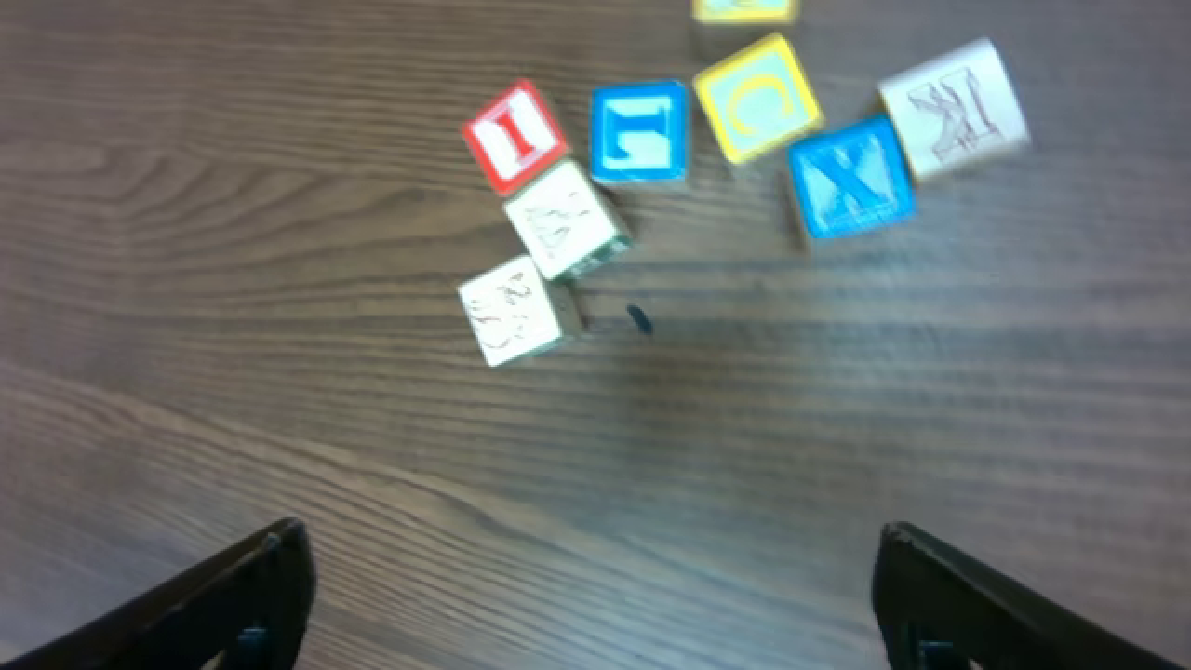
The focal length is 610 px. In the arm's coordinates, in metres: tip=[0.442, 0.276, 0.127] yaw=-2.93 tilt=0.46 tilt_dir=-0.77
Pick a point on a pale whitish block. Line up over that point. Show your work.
Pale whitish block: pixel (953, 105)
Where the gripper would land: (688, 410)
Error right in the image: about 0.076 m
Error up in the image: about 0.096 m
Image right, in the arm's axes = (cos(yaw), sin(yaw)) = (cos(-2.93), sin(-2.93)) = (-0.978, -0.210)
Image up, in the arm's axes = (-sin(yaw), cos(yaw)) = (0.210, -0.978)
Move = error right * image right + error up * image up = 0.076 * (-0.978, -0.210) + 0.096 * (0.210, -0.978) = (-0.054, -0.110) m
Goal = tip + move = (0.442, 0.276) + (-0.054, -0.110) = (0.388, 0.166) m
Distance to move = sqrt((-0.054)^2 + (-0.110)^2) = 0.123 m
Already lined up (within 0.02 m)? 0.123 >= 0.02, so no
